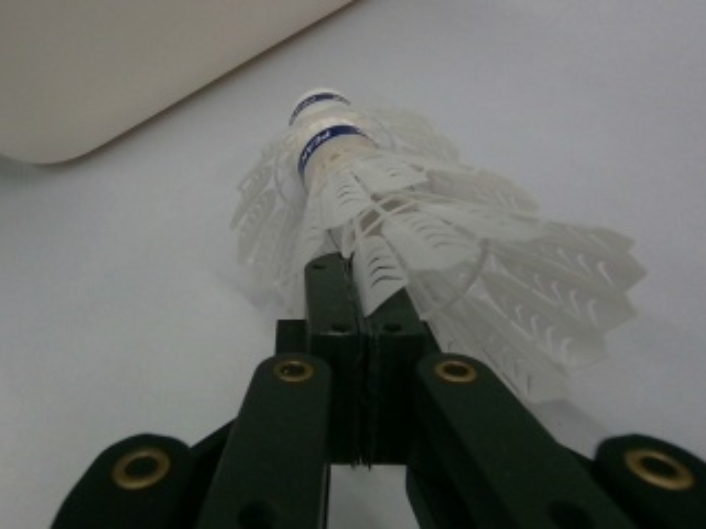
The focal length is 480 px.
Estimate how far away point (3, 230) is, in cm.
17.8
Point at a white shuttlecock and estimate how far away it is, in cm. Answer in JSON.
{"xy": [360, 188], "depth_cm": 10.9}
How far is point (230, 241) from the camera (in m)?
0.164
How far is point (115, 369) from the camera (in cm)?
13.9
